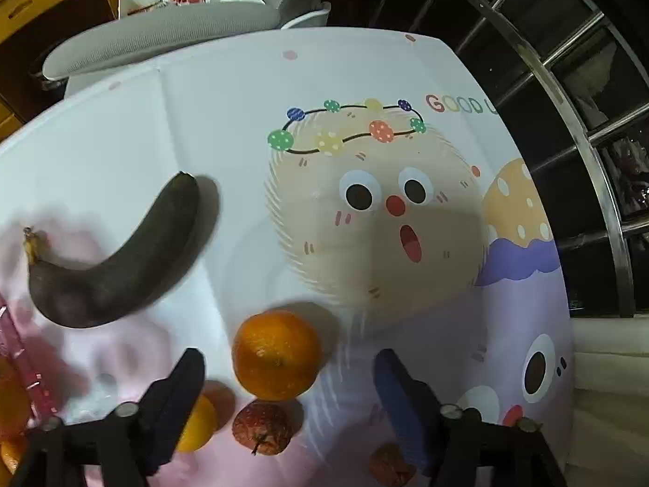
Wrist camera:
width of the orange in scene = 0.044 m.
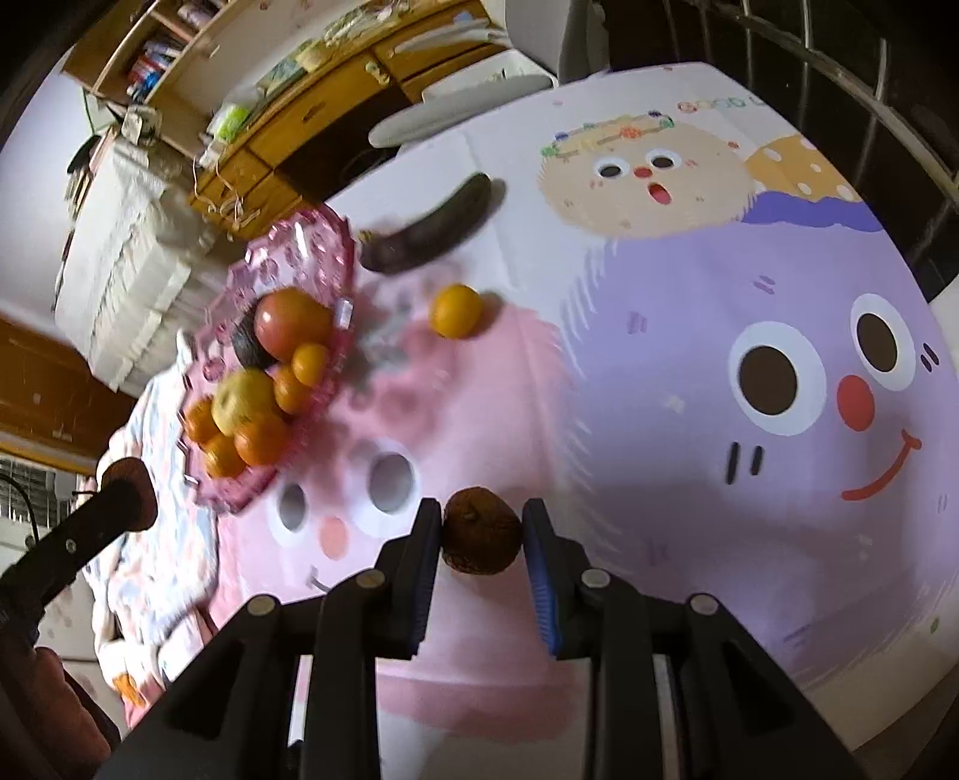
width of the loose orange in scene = 0.034 m.
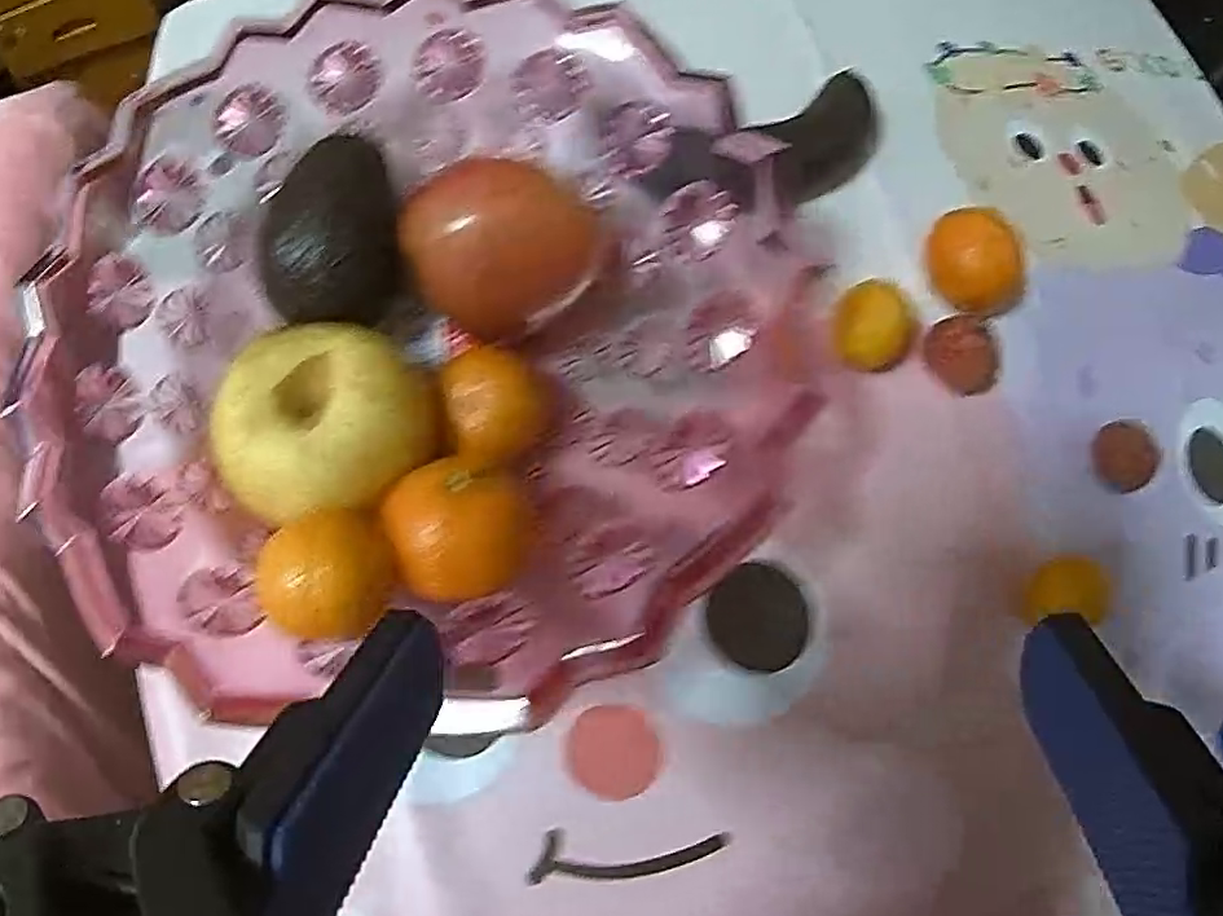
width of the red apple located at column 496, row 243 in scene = 0.061 m.
